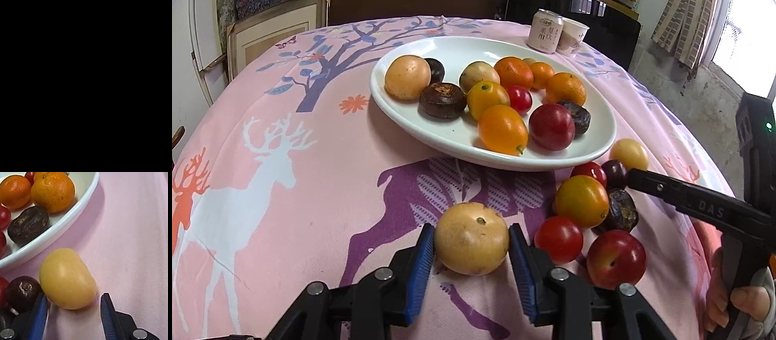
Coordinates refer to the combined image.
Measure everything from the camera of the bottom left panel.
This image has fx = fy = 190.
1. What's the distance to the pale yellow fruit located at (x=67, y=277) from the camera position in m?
0.115 m
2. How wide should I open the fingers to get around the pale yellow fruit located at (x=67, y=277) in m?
0.033 m
